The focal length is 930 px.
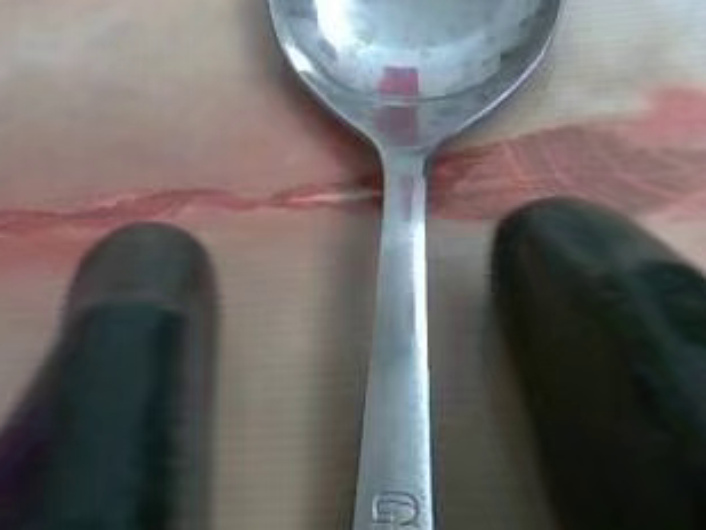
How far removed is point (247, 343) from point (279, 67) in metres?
0.043

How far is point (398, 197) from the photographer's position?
11.0 centimetres

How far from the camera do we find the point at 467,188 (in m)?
0.114

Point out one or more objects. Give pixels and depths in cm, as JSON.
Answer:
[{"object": "spoon", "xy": [412, 87], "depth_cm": 13.0}]

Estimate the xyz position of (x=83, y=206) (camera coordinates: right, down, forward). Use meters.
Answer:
(-0.035, -0.007, 0.118)

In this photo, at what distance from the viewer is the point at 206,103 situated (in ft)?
0.409

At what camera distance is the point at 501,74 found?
12.8 cm

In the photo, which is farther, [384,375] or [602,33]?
[602,33]

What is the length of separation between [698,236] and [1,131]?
91 mm

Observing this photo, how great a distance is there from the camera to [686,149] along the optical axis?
0.379 feet

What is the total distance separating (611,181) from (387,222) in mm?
27

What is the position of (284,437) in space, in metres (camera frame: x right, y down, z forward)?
(-0.007, 0.018, 0.095)

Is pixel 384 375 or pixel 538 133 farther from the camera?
pixel 538 133

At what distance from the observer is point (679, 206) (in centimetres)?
11.1

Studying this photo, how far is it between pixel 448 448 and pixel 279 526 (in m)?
0.019

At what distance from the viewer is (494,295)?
0.107 m

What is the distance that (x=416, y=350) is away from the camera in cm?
9.7

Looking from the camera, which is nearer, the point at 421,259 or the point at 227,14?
the point at 421,259
